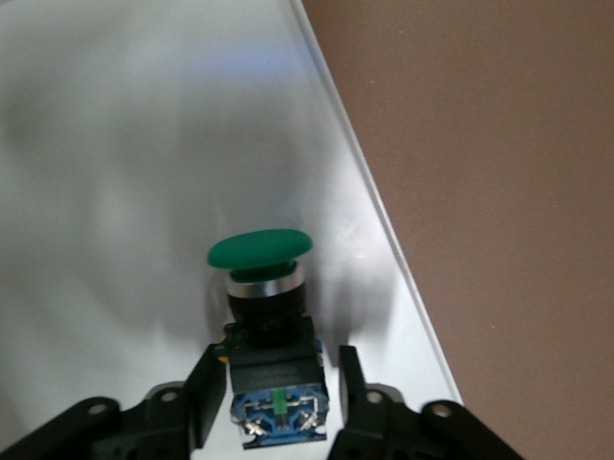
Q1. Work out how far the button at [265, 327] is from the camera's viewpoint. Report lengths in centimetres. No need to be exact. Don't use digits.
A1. fourteen centimetres

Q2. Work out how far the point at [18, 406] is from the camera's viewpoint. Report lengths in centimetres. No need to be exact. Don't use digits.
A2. sixteen centimetres

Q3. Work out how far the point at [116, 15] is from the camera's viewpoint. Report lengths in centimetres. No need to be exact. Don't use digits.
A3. fourteen centimetres

